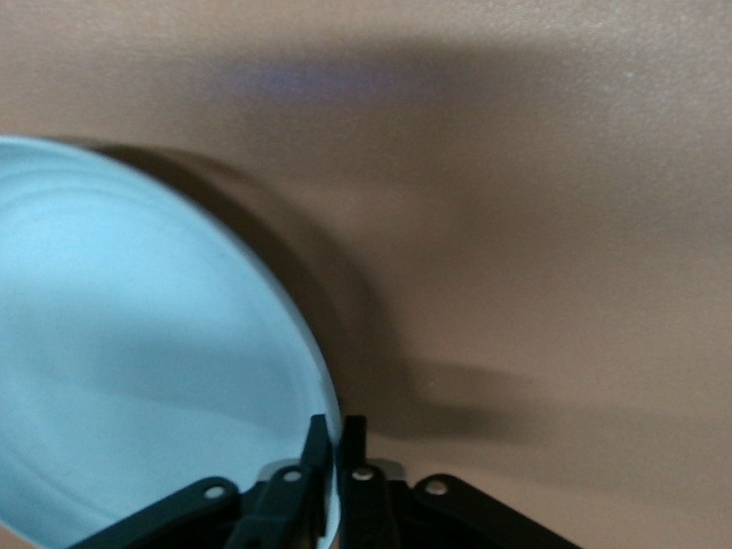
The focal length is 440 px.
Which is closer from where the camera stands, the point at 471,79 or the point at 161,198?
the point at 471,79

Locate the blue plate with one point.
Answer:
(137, 355)

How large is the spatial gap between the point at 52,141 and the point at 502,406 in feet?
0.568

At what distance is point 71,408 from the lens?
196mm

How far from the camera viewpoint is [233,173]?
135mm

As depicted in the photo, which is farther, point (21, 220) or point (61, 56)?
point (21, 220)

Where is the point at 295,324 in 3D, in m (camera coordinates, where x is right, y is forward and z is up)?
(-0.024, 0.145, -0.016)

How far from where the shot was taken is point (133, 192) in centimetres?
14.4

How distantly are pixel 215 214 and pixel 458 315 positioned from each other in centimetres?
8.3

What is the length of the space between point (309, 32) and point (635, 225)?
0.099 metres

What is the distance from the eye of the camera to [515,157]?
0.378ft

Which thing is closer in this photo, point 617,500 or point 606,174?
point 606,174

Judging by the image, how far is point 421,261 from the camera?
0.133 m

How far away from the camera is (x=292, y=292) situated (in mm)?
147

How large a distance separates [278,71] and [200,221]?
50 mm

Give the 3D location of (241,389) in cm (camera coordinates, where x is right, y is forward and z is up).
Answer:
(-4.8, 16.7, -4.3)

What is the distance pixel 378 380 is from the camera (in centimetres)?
15.3

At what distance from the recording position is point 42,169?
14.7cm
